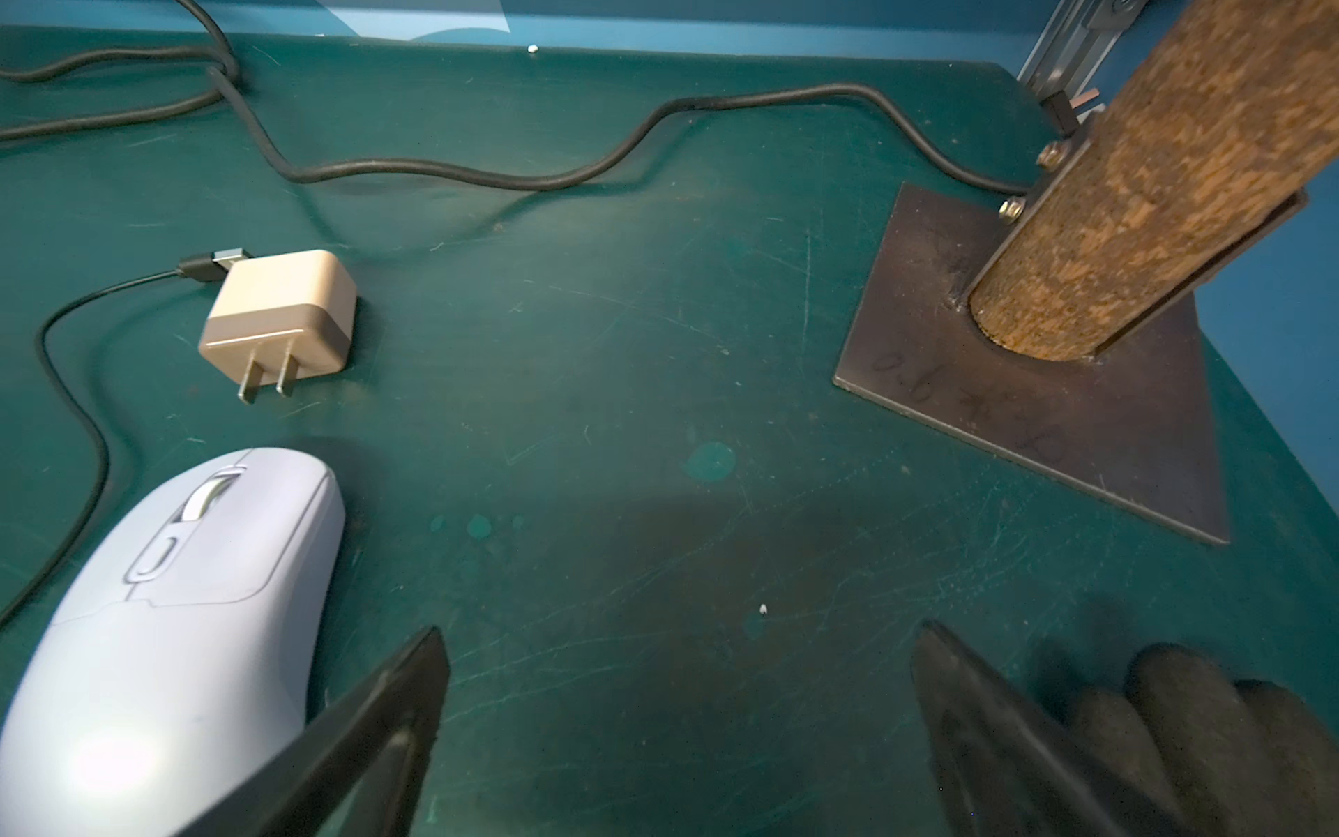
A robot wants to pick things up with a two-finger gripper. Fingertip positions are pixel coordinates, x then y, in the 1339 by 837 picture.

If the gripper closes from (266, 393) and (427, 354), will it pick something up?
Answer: No

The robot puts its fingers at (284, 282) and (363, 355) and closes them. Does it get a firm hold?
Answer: Yes

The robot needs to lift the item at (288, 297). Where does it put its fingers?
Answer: [[203, 400], [388, 283]]

